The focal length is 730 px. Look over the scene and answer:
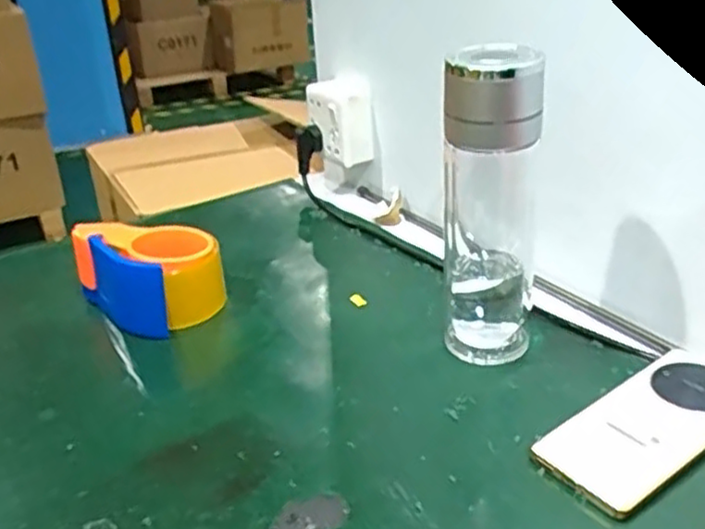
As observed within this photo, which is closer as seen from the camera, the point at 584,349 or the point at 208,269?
the point at 584,349

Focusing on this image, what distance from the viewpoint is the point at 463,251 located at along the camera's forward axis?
586 mm

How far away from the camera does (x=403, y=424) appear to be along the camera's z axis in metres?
0.526

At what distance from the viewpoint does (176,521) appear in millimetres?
455

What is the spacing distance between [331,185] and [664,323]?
51.3cm

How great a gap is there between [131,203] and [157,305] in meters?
0.416

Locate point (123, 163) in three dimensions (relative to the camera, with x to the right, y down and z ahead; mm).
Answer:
(-349, -154, 1105)

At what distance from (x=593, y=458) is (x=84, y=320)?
0.476m

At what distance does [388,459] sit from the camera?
49.7 centimetres

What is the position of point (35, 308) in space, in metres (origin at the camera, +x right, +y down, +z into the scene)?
(-0.314, 0.044, 0.719)

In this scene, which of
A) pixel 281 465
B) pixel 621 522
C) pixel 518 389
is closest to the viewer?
pixel 621 522

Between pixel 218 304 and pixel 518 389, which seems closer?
pixel 518 389

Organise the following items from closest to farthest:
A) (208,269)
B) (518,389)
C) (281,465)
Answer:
1. (281,465)
2. (518,389)
3. (208,269)

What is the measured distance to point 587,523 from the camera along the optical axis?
1.430 feet

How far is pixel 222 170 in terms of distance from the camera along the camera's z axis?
1098mm

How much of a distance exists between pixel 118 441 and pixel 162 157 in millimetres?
637

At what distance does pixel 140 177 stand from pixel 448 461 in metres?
0.731

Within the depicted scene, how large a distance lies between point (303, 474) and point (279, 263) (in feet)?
1.097

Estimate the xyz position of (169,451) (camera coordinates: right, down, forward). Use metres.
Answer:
(-0.130, 0.134, 0.517)

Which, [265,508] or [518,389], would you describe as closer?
[265,508]

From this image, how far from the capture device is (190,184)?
3.508 feet

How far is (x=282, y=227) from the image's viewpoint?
857mm

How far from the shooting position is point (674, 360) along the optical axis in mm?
548
